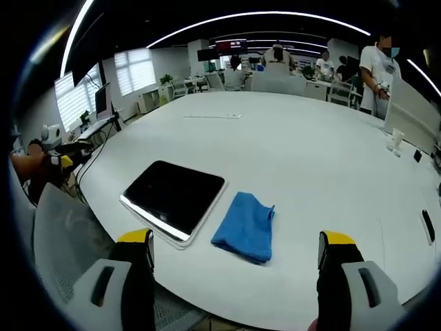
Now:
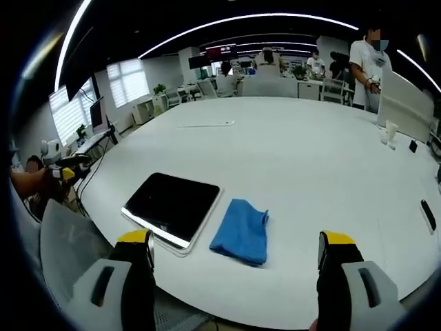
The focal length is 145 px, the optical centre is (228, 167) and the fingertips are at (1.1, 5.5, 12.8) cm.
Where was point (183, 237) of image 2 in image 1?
[183, 229]
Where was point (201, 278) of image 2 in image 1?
[201, 273]
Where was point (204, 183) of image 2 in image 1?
[209, 174]
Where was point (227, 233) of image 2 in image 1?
[231, 227]
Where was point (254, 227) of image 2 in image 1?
[260, 222]
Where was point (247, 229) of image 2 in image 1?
[253, 224]
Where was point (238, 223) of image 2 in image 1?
[243, 217]
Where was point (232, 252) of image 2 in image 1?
[235, 247]
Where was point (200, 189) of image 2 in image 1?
[204, 180]
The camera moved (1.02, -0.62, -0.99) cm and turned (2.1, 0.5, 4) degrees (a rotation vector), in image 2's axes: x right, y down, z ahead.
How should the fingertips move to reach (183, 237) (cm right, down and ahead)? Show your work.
Match in image 1: (183, 229)
Lens distortion: too large to triangulate
Depth by eye: about 22.1 cm
Right of the camera: about -7.7 cm
Down from the camera: about 12.0 cm
Offset = (right, down, depth) - fingertips = (-7.7, 12.0, 22.1) - (1.1, 5.5, 12.8) = (-8.8, 6.5, 9.3) cm
Between the fingers? no
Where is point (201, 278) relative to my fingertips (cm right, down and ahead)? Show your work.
Match in image 1: (201, 273)
Lens distortion: too large to triangulate
Depth by eye: about 16.7 cm
Right of the camera: about -4.0 cm
Down from the camera: about 16.4 cm
Offset = (right, down, depth) - fingertips = (-4.0, 16.4, 16.7) - (1.1, 5.5, 12.8) = (-5.1, 10.9, 3.9) cm
Between the fingers? no
